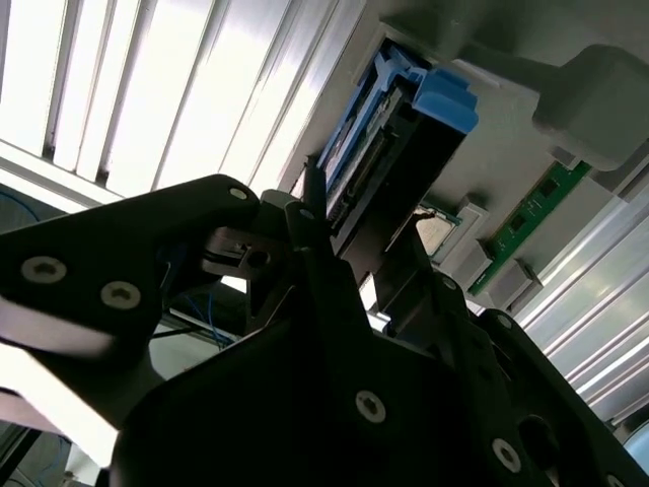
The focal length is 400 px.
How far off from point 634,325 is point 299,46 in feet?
1.133

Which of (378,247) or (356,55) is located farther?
(356,55)

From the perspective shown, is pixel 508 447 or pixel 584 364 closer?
pixel 508 447

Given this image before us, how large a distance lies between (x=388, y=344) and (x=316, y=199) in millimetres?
57

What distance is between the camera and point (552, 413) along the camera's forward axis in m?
0.096

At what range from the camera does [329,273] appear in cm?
9.2

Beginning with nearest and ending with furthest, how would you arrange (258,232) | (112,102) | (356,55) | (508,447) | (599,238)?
(508,447) < (258,232) < (356,55) < (112,102) < (599,238)

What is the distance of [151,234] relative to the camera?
0.081 metres

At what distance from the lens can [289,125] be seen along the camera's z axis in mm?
269

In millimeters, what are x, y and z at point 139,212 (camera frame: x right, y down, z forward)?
(-40, -6, 86)

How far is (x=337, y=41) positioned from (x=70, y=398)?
0.235 meters

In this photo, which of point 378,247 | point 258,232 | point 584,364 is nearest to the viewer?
point 258,232

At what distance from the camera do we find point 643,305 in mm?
322

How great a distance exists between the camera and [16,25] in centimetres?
24.7

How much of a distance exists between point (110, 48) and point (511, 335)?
0.906 ft

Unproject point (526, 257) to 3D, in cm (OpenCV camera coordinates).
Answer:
(15.3, 1.2, 30.0)

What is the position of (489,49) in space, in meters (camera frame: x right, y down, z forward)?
(0.091, -0.106, 0.219)

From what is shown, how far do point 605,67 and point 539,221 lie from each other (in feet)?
0.527

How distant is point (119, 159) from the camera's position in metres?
0.290

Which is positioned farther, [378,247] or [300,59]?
[300,59]

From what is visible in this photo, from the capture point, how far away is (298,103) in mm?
261

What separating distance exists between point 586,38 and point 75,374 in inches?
11.30

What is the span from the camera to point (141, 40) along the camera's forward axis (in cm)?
24.7
